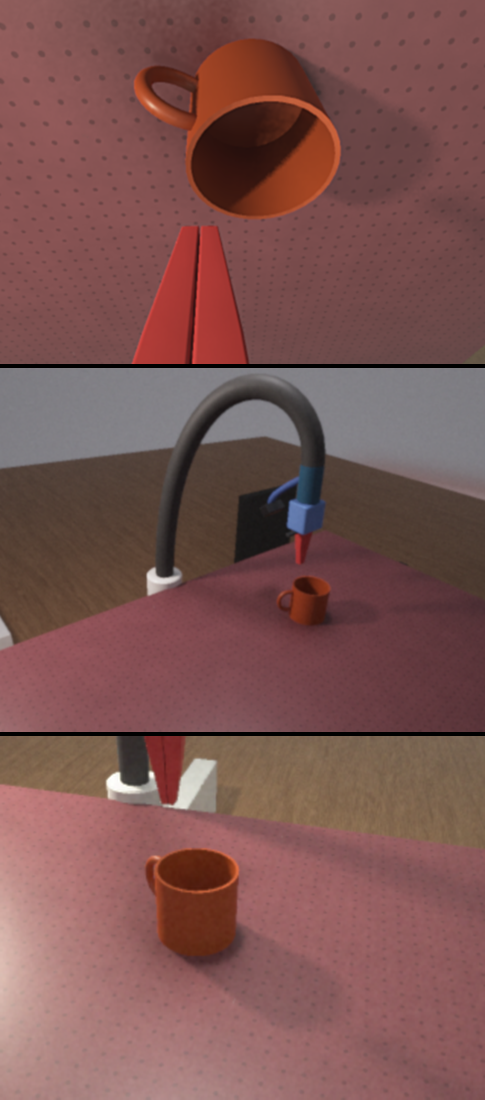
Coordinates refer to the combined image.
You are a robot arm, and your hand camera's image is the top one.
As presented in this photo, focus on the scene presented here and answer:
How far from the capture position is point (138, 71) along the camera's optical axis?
23.1cm

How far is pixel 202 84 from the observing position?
0.670 feet

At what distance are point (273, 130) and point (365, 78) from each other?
7.8 cm

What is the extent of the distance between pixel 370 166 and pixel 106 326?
0.424m

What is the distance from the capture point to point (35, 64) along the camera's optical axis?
0.727 feet

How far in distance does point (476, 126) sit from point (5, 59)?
369mm

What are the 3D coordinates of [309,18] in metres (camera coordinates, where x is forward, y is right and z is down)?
(0.218, 0.044, -0.107)

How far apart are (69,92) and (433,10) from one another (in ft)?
0.841

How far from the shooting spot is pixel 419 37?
0.764 feet

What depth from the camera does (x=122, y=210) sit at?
319 mm

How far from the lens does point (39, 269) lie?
37.1cm

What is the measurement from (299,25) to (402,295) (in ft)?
1.358

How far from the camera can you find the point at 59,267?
37.1 centimetres

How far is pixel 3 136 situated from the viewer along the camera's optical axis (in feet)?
0.836

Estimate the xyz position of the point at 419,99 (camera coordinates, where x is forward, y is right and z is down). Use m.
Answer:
(0.265, 0.140, -0.065)

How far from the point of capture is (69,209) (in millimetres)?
312

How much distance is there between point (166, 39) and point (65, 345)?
0.510m

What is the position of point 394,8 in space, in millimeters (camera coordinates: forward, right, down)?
(219, 99, -113)
